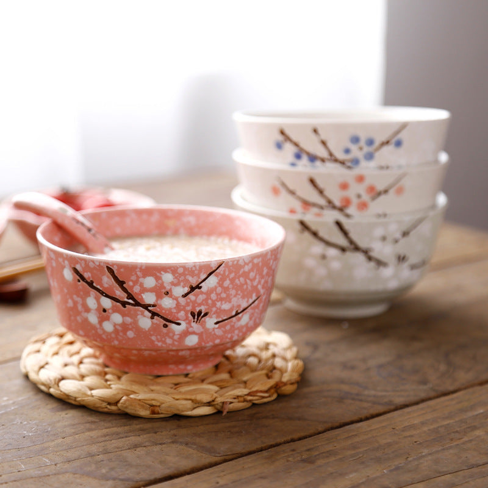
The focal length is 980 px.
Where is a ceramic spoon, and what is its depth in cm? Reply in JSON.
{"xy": [64, 219], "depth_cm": 59.7}
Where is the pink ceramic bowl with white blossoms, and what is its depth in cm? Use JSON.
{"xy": [163, 291], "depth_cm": 53.2}
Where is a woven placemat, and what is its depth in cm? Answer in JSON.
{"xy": [165, 393], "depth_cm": 55.5}
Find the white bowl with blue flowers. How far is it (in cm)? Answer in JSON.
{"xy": [344, 137], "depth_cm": 64.2}
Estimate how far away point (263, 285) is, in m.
0.565
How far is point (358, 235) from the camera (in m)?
0.656
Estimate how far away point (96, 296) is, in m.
0.540
